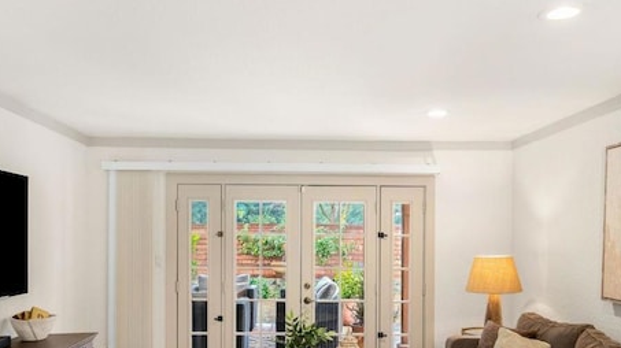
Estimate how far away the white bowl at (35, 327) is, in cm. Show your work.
Edge pixels: (10, 323), (55, 321)
Actual span: about 29.8 cm
Apparent span = sqrt((55 - 10)^2 + (323 - 321)^2) = 45 px
Focal length: about 570 px
Distance = focal length * actual span / apparent span = 570 * 29.8 / 45 = 377.5 cm
